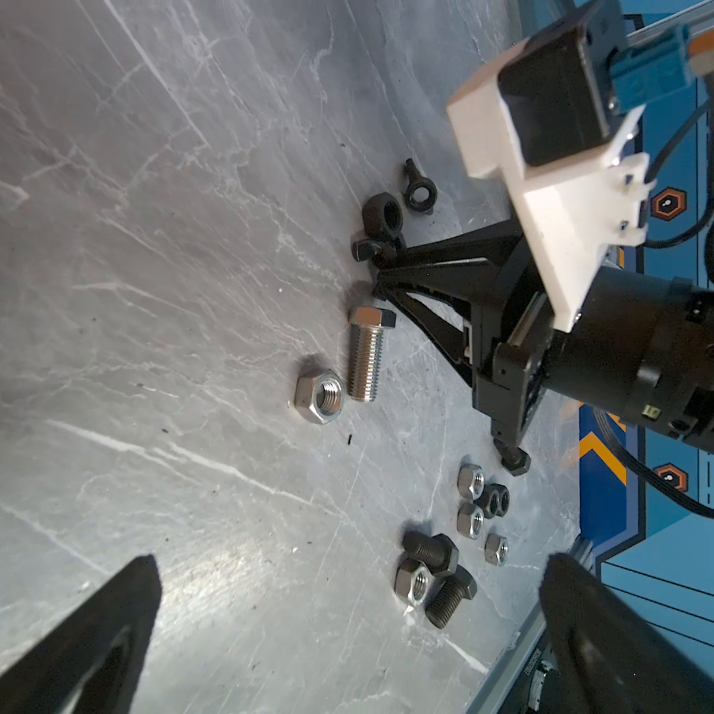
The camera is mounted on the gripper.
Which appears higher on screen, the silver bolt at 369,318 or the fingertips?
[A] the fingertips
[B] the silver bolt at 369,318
[B] the silver bolt at 369,318
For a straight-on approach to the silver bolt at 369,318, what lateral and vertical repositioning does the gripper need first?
right: 12 mm; up: 4 mm
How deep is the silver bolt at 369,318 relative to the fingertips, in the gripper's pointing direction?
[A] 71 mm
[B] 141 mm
[B] 141 mm
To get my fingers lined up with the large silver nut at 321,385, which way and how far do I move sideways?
left: 13 mm
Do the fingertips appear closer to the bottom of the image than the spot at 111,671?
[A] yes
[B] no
[B] no
